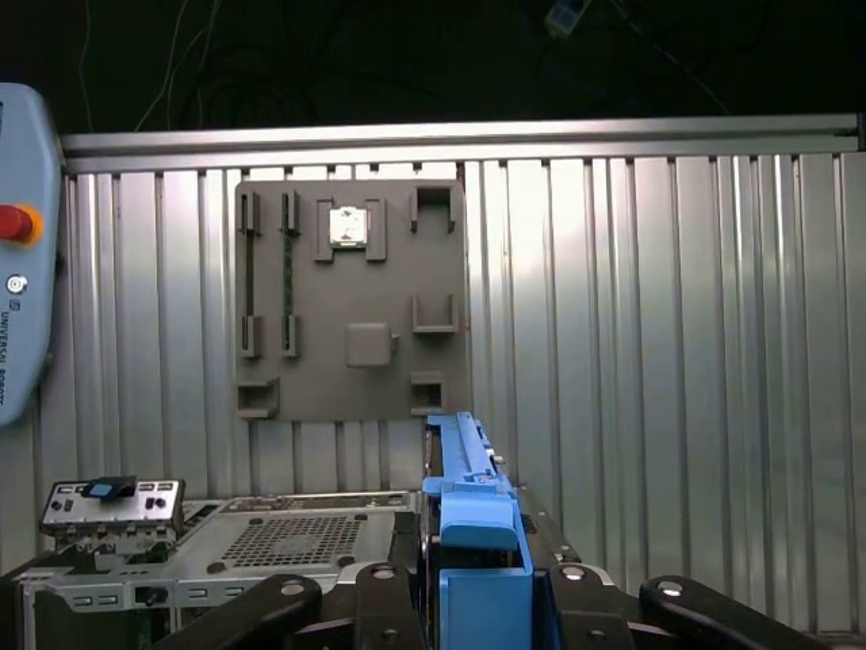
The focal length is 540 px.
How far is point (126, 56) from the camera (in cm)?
132.9
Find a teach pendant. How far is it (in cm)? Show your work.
Position in the image: (20, 257)
Edges: (31, 88), (31, 396)
Span in pixels = 396 − 88 = 308 px
Real span ≈ 26.6 cm
Depth = focal length × real span ÷ span in pixels = 540 × 26.6 ÷ 308 = 46.6 cm
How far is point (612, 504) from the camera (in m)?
0.498
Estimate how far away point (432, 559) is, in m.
0.124
